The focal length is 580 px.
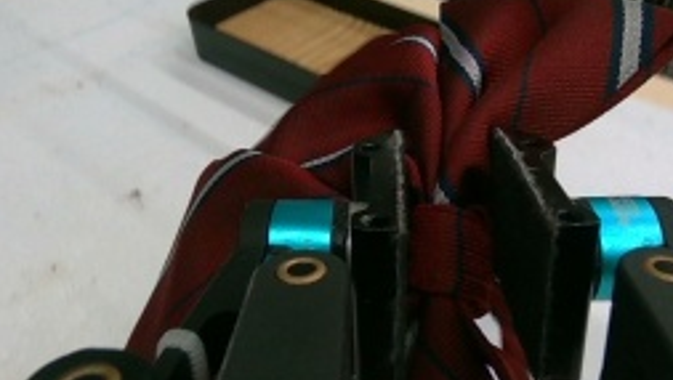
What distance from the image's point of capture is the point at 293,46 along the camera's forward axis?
38.0cm

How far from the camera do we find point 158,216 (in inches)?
11.18

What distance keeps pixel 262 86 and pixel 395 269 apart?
0.295 m

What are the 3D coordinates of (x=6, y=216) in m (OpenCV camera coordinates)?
(-0.154, 0.012, 0.287)

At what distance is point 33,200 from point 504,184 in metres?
0.266

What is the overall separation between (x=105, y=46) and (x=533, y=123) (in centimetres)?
36.3

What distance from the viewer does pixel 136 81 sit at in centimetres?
37.2

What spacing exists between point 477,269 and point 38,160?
0.932 feet

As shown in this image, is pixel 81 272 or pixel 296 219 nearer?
pixel 296 219

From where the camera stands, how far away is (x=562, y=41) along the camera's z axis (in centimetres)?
11.5

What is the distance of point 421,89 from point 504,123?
0.057 ft

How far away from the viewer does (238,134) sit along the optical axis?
0.329 metres

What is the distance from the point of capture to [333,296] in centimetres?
6.5

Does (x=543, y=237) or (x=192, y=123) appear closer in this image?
(x=543, y=237)

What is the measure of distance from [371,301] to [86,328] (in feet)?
0.637

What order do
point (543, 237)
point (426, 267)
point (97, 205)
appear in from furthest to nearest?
1. point (97, 205)
2. point (426, 267)
3. point (543, 237)

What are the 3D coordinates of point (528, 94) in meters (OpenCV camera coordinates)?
(0.038, -0.019, 0.110)

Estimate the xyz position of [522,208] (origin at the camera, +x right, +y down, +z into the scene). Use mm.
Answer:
(28, 3, 85)

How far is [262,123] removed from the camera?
33.5 centimetres

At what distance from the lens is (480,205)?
0.105 meters

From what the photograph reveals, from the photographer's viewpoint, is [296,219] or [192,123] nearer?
[296,219]

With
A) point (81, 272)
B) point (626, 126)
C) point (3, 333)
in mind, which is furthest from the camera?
point (626, 126)

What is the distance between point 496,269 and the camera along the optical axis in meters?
0.099
